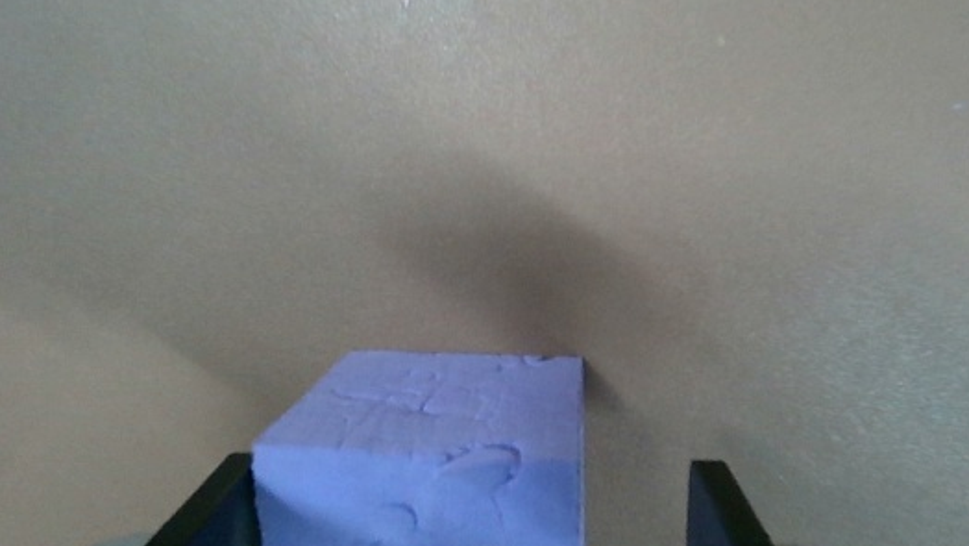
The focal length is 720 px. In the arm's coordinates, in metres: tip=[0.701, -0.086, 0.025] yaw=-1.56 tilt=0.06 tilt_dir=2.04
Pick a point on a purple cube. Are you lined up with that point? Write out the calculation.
Purple cube: pixel (426, 506)
Going straight down, the gripper lands at: (478, 497)
Gap right in the image ≈ -0.006 m
Gap up in the image ≈ 0.014 m
Image right, in the arm's axes = (cos(yaw), sin(yaw)) = (cos(-1.56), sin(-1.56)) = (0.011, -1.000)
Image up, in the arm's axes = (-sin(yaw), cos(yaw)) = (1.000, 0.011)
Move = gap right × image right + gap up × image up = -0.006 × (0.011, -1.000) + 0.014 × (1.000, 0.011) = (0.014, 0.006) m
Goal = tip + move = (0.701, -0.086) + (0.014, 0.006) = (0.715, -0.080) m
Length of the move = √(0.014² + 0.006²) = 0.015 m
Lined up (within 0.02 m)? 0.015 < 0.02, so yes
